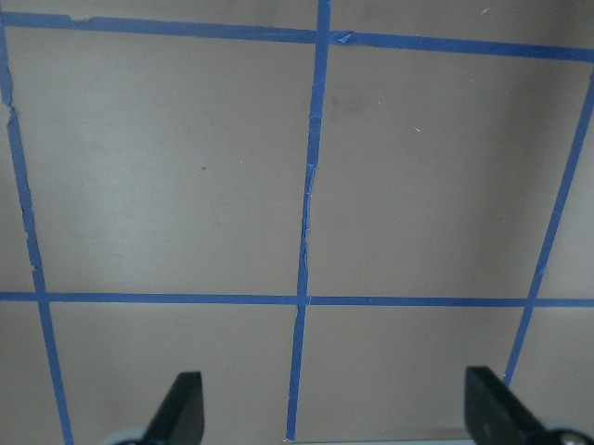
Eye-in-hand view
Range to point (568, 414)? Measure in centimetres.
50.7 cm
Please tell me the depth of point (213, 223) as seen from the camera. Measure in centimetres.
38.5 cm
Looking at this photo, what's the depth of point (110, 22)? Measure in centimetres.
31.9 cm
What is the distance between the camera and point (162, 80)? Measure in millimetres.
337 mm
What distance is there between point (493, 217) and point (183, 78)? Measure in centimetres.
30.0 cm
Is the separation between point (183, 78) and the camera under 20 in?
yes
